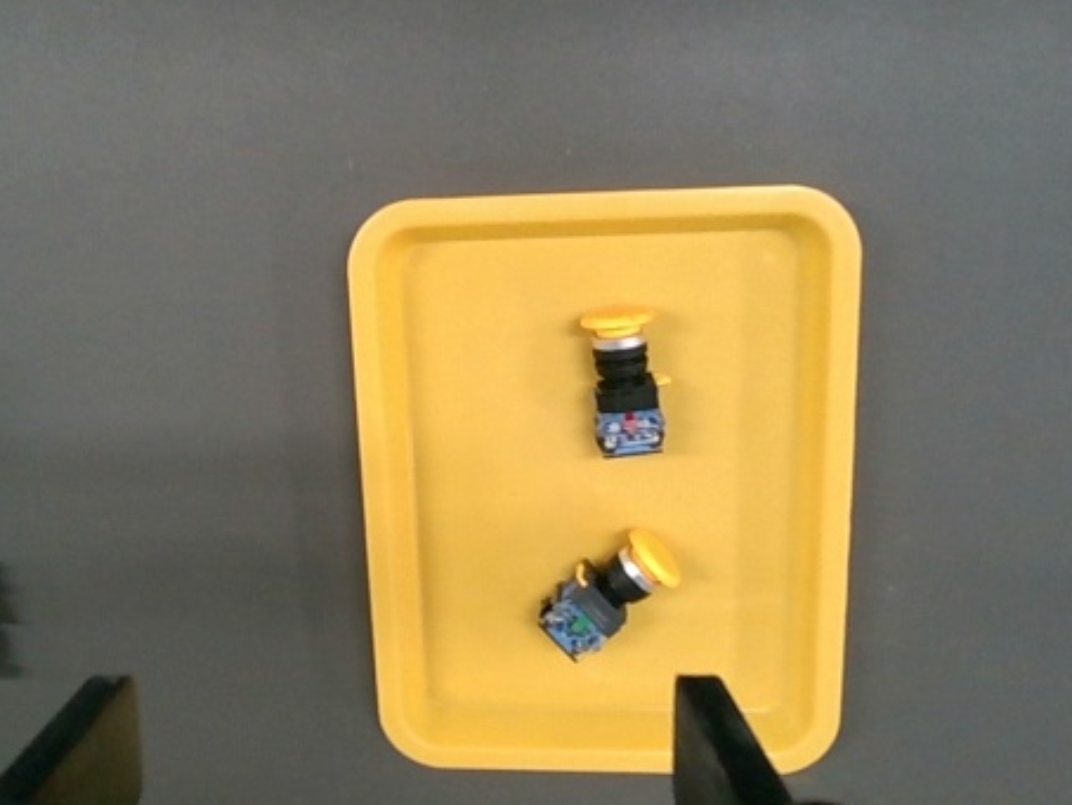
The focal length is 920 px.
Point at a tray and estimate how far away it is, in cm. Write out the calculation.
Position in the image: (492, 489)
Edge pixels: (604, 194), (604, 770)
Apparent size = 770 − 194 = 576 px
Physical size ≈ 32.9 cm
Depth = focal length × physical size ÷ apparent size = 920 × 32.9 ÷ 576 = 52.5 cm
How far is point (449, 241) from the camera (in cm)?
50.6
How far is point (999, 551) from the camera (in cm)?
51.0
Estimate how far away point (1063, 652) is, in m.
0.518
